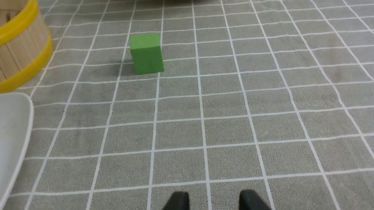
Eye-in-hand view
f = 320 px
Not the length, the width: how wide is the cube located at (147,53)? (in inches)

1.3 inches

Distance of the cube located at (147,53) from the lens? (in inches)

13.9 inches

